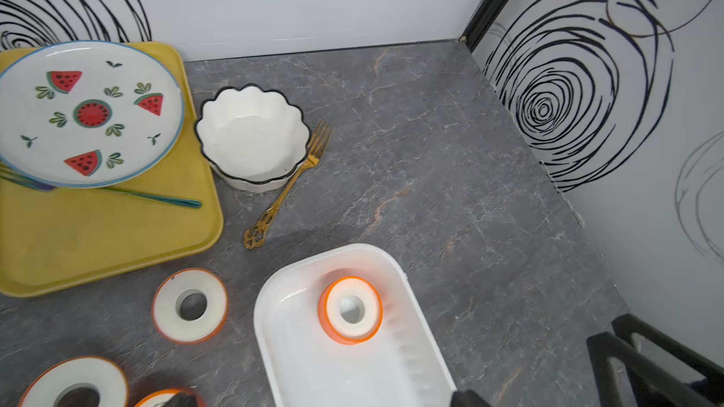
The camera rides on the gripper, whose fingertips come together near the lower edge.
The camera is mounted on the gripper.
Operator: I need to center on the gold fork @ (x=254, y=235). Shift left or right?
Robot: Left
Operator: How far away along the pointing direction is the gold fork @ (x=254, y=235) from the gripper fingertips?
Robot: About 0.260 m
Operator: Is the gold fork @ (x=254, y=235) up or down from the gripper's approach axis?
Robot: Down
